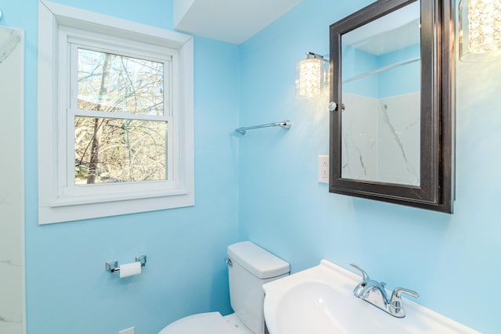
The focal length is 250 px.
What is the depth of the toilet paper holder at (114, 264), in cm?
142.2
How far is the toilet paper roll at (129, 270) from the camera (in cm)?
141.9
